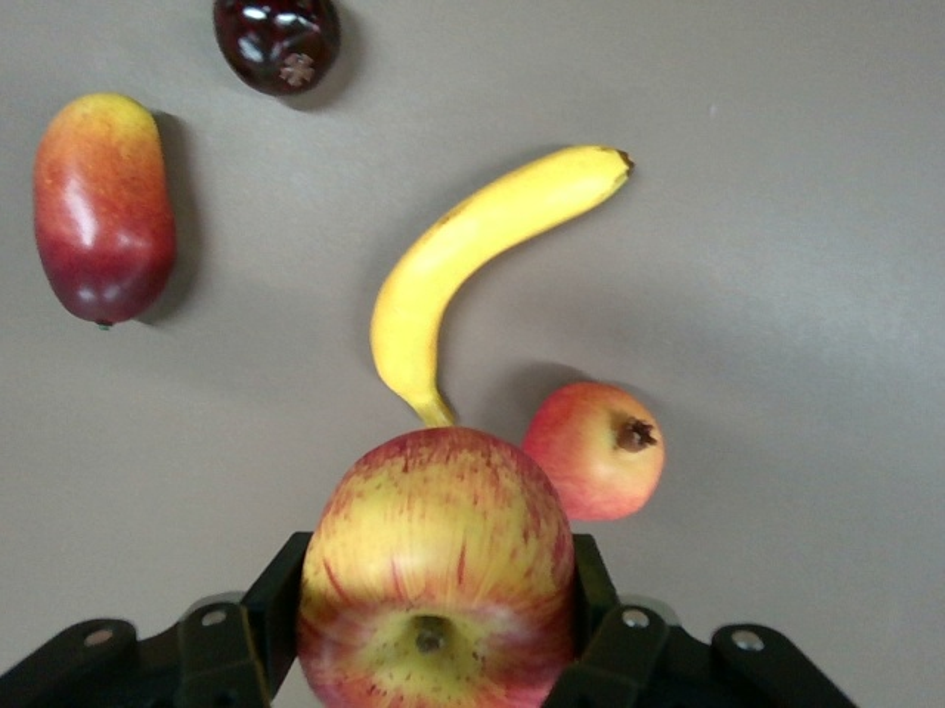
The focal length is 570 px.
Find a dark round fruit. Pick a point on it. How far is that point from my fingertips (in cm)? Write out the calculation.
Where the fingertips would meet: at (441, 576), depth: about 16.4 cm
Dark round fruit: at (276, 39), depth: about 27.2 cm
Forward = object depth - fingertip depth = 27.2 - 16.4 = 10.8 cm
Right of the fingertips: about -8.6 cm
Down from the fingertips: about -21.6 cm
Total distance = sqrt(forward^2 + right^2 + down^2) = sqrt(10.8^2 + (-8.6)^2 + (-21.6)^2) = 25.6 cm
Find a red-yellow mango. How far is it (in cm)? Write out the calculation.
Position in the image: (99, 207)
Opposite edges: (82, 97), (121, 322)
Apparent span = sqrt((121 - 82)^2 + (322 - 97)^2) = 228 px
True span: about 11.6 cm
Depth = focal length * true span / apparent span = 570 * 11.6 / 228 = 29.0 cm
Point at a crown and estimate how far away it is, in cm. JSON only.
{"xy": [637, 435], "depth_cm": 28.4}
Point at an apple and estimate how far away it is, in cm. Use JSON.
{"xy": [436, 568], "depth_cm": 11.7}
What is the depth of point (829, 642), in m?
0.396
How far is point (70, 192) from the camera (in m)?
0.284
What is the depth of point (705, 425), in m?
0.362
